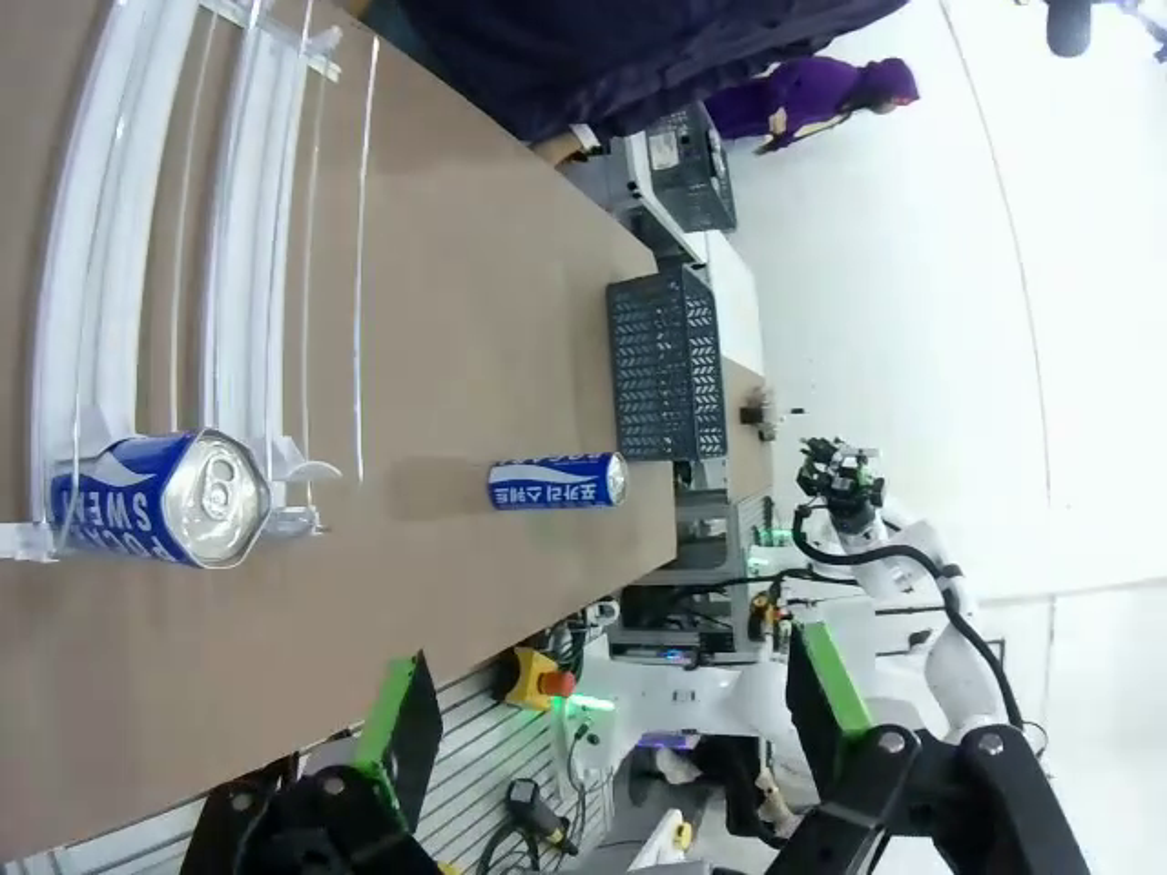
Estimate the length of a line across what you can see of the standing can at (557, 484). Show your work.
Real span ~ 5.1 cm
Edges: (556, 456), (558, 509)
Span in pixels = sqrt((558 - 556)**2 + (509 - 456)**2) = 53 px
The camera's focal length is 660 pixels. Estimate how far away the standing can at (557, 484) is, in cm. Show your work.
Depth = focal length * real span / span in pixels = 660 * 5.1 / 53 = 63.5 cm
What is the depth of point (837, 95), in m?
2.370
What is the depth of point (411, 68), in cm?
54.3
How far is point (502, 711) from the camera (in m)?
0.897
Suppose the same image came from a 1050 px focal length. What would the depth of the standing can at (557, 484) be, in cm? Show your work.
Depth = focal length * real span / span in pixels = 1050 * 5.1 / 53 = 101.0 cm
